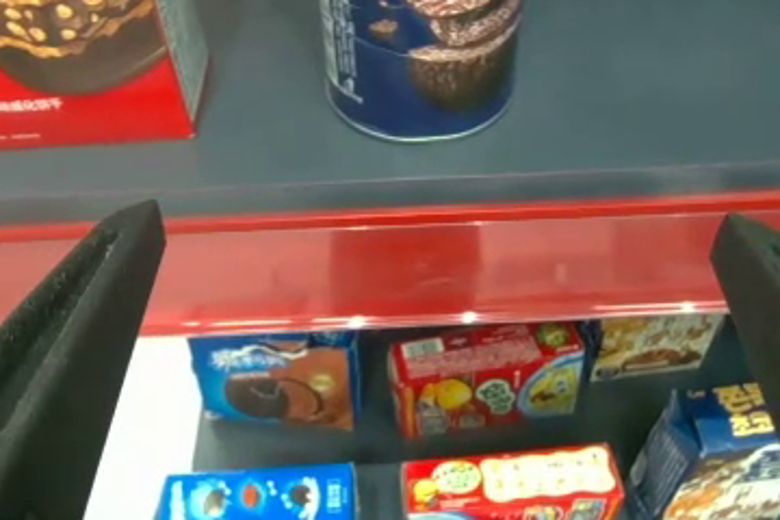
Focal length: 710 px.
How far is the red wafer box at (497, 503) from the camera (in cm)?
47.1
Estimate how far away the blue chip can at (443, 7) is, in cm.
20.9
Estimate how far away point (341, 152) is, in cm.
23.0
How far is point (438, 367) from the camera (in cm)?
52.9
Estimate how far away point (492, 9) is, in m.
0.202
